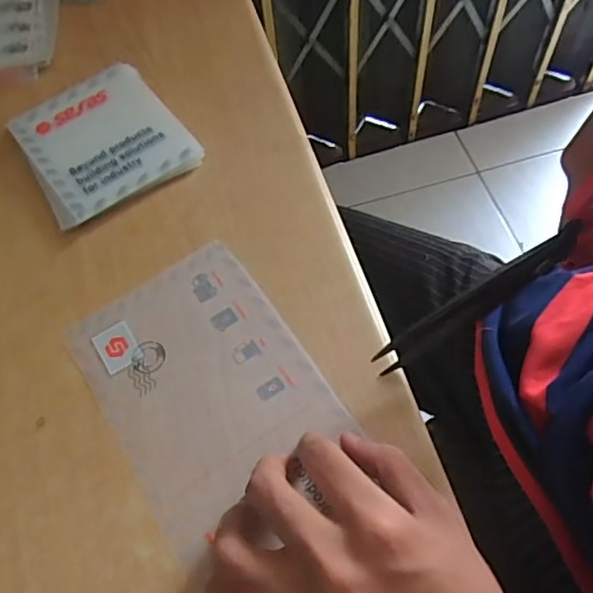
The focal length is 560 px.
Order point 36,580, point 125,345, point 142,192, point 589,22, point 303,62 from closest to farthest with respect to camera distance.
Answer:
1. point 36,580
2. point 125,345
3. point 142,192
4. point 303,62
5. point 589,22

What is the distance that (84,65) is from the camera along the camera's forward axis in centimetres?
43.2

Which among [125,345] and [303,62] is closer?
[125,345]

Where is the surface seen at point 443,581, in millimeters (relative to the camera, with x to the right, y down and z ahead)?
(53, 104, 199)

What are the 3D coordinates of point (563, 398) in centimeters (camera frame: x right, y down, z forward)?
(19.1, 7.4, 40.0)

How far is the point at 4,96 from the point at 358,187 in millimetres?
948

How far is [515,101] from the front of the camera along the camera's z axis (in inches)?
56.43

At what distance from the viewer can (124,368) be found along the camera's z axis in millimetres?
311

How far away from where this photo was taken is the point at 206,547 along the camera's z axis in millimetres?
264

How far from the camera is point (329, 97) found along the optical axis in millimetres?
1192

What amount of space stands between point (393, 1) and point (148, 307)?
0.956 meters

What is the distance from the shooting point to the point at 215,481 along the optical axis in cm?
27.9

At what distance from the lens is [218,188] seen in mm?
366

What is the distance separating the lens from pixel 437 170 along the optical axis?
52.26 inches

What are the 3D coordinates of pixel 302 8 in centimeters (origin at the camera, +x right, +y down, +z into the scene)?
(1.0, -50.3, 100.9)

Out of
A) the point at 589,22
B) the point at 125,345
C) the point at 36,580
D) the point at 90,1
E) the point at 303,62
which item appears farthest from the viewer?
the point at 589,22

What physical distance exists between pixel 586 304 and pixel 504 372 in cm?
8.4

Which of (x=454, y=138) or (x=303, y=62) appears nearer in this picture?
(x=303, y=62)

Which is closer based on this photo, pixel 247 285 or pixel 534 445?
pixel 247 285

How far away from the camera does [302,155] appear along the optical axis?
1.245 ft

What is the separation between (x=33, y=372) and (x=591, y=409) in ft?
1.177

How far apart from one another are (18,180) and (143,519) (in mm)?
244

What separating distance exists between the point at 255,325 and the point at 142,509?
0.113 m
